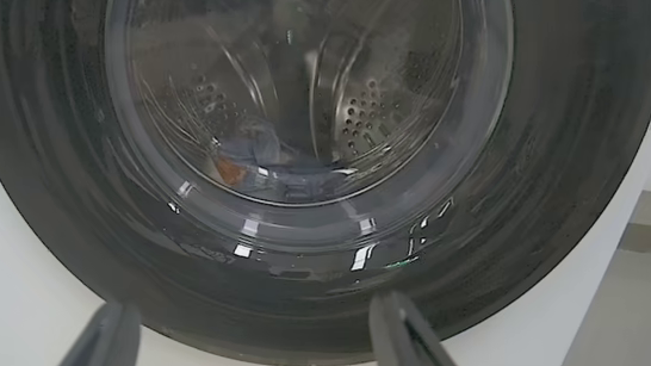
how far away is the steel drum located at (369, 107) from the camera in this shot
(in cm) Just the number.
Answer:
46.6
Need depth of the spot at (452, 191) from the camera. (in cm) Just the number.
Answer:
46.1
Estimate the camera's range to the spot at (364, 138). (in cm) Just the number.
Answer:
47.4
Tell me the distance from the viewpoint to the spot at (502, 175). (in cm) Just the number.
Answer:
44.0
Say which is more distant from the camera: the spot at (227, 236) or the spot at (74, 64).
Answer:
spot at (227, 236)
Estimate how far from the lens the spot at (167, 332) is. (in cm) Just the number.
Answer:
45.7
